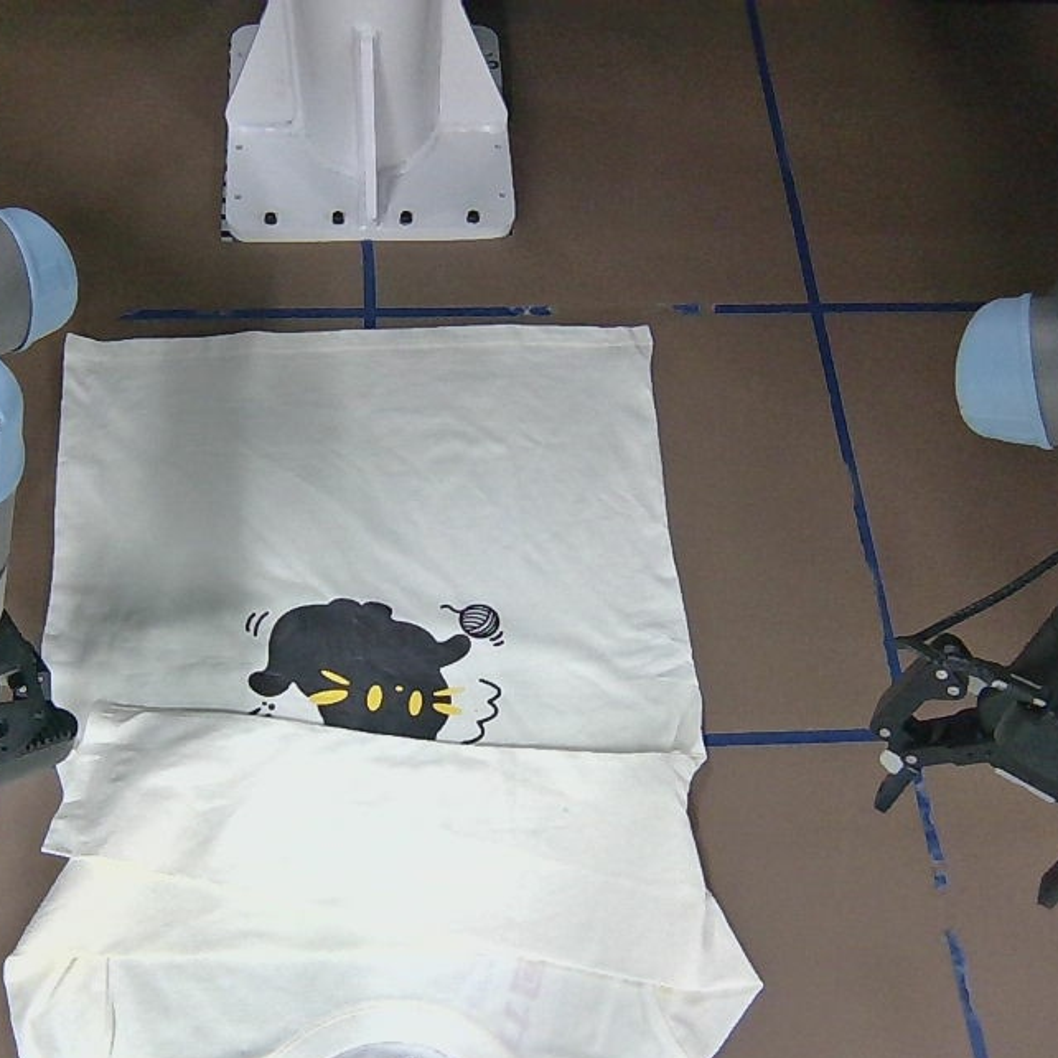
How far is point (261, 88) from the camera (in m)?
1.025
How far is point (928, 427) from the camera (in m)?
0.975
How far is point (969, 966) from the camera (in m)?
0.786
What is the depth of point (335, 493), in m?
0.921
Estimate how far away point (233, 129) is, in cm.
106.0
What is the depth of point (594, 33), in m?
1.153
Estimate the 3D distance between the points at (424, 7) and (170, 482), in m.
0.441
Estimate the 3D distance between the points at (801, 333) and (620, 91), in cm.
32.4
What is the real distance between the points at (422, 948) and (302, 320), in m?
0.539
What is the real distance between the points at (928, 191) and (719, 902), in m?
0.716
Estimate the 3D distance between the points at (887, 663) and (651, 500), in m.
0.223
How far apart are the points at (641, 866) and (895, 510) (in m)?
0.379
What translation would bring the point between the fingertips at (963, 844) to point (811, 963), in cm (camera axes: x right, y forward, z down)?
-2.1, 18.6, 12.1
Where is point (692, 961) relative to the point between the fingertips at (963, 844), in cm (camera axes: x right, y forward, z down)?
-10.8, 16.3, 11.3
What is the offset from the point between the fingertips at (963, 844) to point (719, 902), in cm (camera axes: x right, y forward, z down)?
-8.2, 19.7, 8.2
